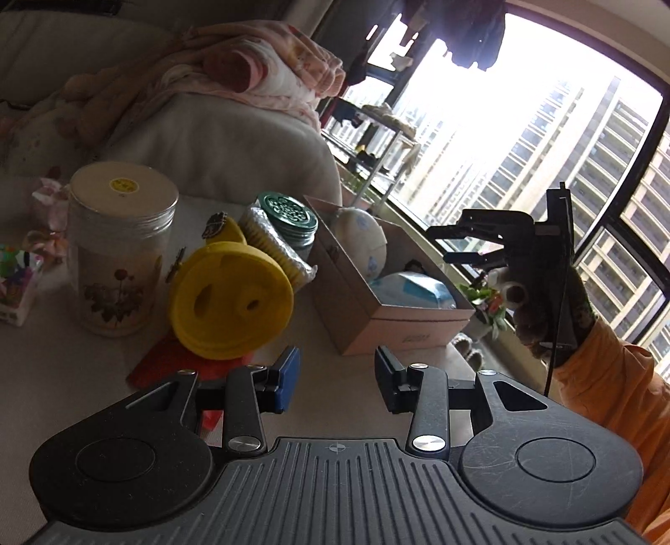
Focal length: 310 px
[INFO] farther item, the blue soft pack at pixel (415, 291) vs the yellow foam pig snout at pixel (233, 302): The blue soft pack
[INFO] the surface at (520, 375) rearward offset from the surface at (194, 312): 149 cm
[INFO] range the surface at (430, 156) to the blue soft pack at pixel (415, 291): 227 cm
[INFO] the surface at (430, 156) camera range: 231 cm
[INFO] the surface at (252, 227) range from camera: 24 cm
